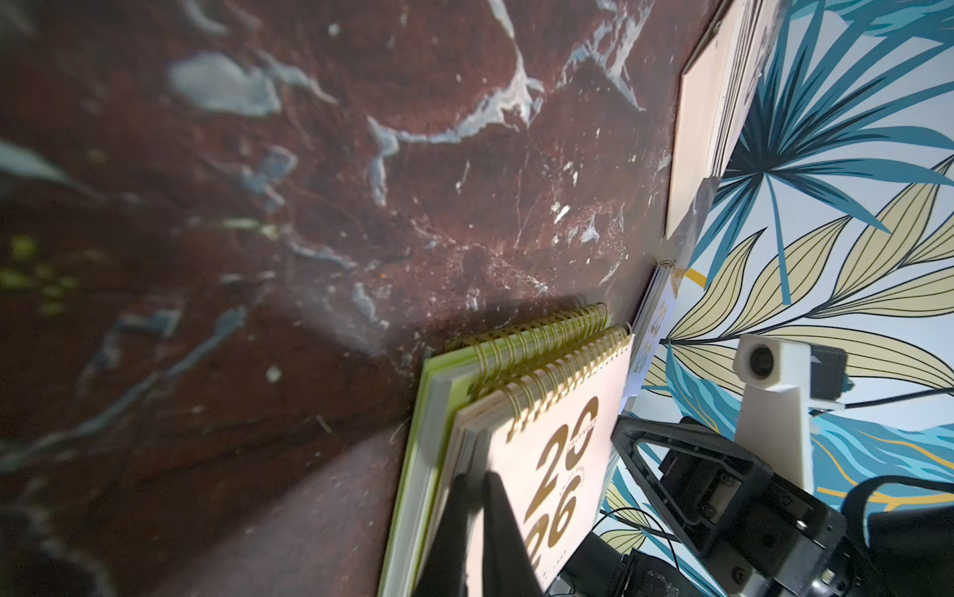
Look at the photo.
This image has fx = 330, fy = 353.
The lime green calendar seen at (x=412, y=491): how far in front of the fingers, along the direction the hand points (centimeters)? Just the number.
0.5
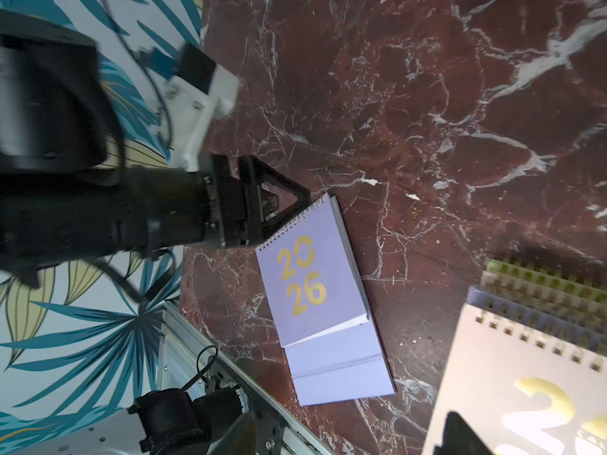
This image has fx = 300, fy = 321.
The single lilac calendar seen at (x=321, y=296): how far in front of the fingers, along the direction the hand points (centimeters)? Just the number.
23.1
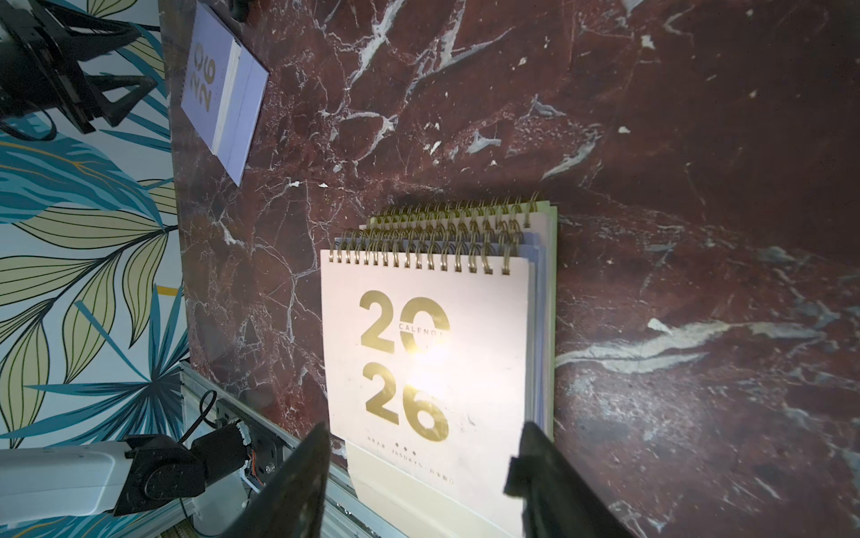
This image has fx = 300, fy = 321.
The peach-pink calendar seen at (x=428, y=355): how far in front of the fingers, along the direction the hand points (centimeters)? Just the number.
7.1
